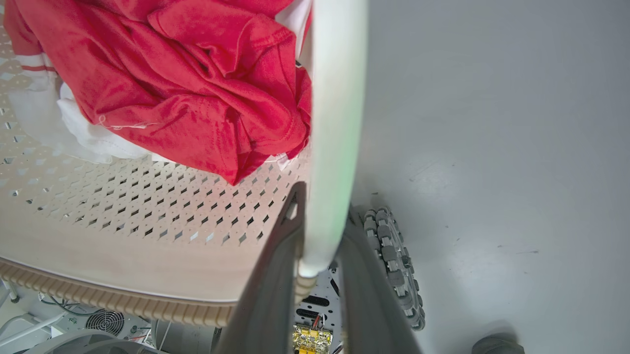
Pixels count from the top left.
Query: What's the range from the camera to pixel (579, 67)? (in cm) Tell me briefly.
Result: In this image, the depth of pixel (579, 67) is roughly 32.4 centimeters.
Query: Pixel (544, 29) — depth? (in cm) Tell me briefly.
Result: From where the picture was taken, pixel (544, 29) is about 31.0 centimeters away.
